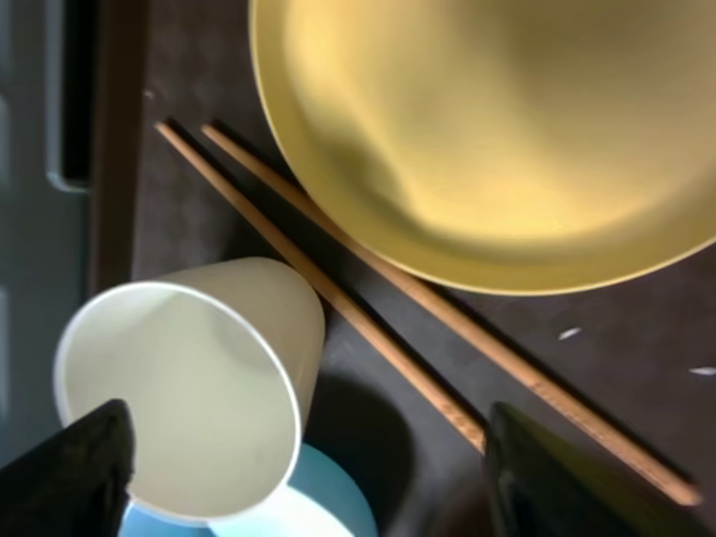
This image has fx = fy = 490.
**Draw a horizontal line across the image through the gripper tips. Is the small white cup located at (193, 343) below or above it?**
Above.

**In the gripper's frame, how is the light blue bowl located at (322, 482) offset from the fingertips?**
0.8 cm right, then 8.8 cm down, then 6.8 cm forward.

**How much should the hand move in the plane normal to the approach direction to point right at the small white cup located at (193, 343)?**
4.6 cm left, then 4.2 cm down.

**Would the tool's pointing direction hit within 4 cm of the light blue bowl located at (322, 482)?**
No.

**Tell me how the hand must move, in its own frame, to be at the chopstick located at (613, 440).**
12.1 cm right, then 6.9 cm down, then 7.1 cm forward.

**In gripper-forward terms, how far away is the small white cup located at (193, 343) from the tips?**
9.8 cm.

